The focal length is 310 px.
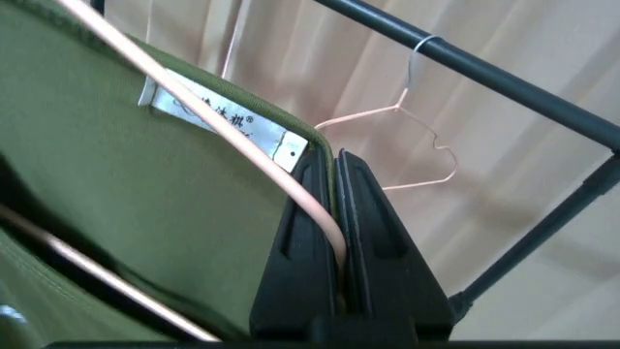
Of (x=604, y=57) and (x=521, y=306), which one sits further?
(x=521, y=306)

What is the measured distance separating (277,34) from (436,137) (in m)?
0.40

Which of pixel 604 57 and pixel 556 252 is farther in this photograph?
pixel 556 252

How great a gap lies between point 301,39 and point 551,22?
1.448 ft

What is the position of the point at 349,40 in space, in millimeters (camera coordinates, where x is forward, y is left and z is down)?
(618, -81, -270)

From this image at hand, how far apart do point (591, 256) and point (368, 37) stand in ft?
2.39

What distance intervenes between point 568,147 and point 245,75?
691mm

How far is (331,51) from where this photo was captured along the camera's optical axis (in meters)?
0.64

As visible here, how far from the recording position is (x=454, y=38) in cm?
57.7

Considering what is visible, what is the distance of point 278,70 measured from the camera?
0.69 meters

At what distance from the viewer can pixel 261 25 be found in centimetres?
64.1

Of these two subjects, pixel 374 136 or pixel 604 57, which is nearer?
pixel 604 57

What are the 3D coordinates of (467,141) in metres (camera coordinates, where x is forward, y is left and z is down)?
(0.669, -0.339, -0.078)

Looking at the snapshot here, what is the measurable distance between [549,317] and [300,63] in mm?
957

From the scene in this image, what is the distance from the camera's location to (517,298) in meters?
0.86

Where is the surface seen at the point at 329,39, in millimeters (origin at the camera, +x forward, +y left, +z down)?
(631, -44, -278)

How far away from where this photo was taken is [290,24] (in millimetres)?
634

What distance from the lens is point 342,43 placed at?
2.053ft

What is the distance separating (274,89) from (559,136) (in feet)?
1.95

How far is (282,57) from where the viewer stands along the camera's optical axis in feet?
2.21

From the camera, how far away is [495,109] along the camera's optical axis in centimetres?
62.1
